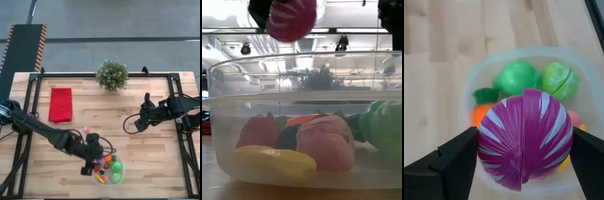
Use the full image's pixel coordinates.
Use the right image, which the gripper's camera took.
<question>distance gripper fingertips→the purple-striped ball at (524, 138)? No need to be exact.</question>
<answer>20 millimetres from the fingertips.</answer>
